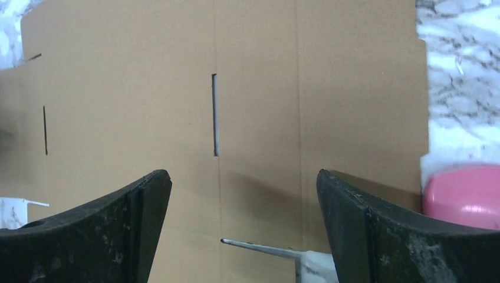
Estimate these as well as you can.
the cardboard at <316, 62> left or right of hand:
Right
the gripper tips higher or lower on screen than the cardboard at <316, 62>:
Lower
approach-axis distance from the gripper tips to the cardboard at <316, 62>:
2 inches
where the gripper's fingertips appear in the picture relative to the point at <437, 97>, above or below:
Below
